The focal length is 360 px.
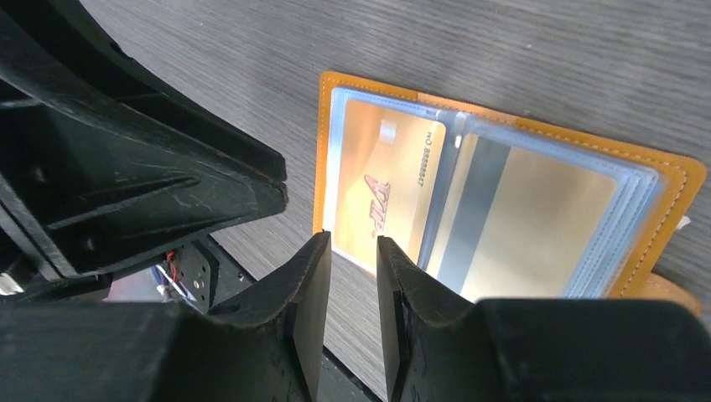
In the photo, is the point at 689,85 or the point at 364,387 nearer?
the point at 689,85

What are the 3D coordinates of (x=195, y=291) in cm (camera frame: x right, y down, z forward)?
(-16.6, 9.1, 37.1)

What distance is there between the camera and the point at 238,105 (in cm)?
25.2

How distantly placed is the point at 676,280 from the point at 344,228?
0.475 feet

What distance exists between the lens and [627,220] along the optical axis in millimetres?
121

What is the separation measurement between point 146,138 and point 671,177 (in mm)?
171

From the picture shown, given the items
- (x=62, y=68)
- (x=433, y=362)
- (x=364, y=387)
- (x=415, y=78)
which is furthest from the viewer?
(x=364, y=387)

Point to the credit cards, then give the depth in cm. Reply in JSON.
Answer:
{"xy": [381, 196], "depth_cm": 18.4}

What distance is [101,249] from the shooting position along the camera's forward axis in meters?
0.14

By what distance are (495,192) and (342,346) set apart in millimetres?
165

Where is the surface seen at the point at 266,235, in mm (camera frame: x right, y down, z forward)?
(-70, 25, 277)

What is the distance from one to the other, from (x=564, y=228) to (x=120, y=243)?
0.17m

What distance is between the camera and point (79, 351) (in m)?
0.03

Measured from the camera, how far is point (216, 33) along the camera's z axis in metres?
0.25

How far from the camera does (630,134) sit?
119 millimetres

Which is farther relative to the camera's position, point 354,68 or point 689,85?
point 354,68

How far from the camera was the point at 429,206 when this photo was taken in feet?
0.55

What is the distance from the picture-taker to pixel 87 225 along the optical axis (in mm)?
132
